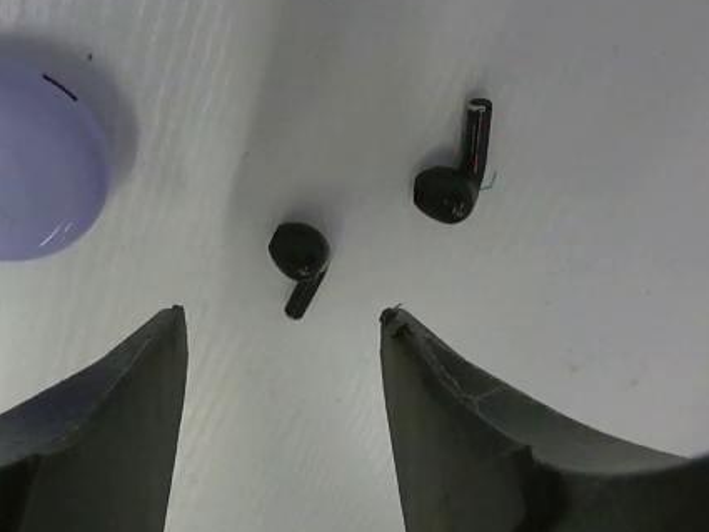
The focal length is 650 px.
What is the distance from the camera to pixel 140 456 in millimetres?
98

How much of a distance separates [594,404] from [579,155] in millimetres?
104

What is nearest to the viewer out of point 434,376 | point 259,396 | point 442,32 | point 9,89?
point 434,376

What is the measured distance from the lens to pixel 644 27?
0.161 metres

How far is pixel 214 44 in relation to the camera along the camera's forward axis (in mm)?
145

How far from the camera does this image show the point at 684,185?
7.51 inches

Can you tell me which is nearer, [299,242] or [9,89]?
[9,89]

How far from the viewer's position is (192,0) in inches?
5.44

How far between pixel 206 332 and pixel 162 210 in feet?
0.145

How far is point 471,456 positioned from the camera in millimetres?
79

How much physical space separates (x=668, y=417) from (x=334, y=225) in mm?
158

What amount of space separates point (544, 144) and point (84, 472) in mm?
142

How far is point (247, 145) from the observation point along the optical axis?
0.527 feet

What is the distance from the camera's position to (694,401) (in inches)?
9.85

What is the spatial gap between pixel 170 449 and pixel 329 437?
0.112 meters

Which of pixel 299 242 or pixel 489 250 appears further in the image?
pixel 489 250

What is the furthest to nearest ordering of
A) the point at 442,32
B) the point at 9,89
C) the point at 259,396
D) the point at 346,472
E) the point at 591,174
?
the point at 346,472 > the point at 259,396 > the point at 591,174 > the point at 442,32 > the point at 9,89

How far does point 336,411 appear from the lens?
224 mm

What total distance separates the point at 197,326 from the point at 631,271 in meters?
0.133

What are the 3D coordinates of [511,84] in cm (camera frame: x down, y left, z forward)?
(-4.5, -3.8, 16.3)

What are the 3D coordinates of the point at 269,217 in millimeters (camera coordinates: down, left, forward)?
(-13, 23, 174)

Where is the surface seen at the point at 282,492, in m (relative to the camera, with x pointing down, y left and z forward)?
(0.085, 0.027, 0.246)

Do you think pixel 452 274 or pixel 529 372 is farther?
pixel 529 372
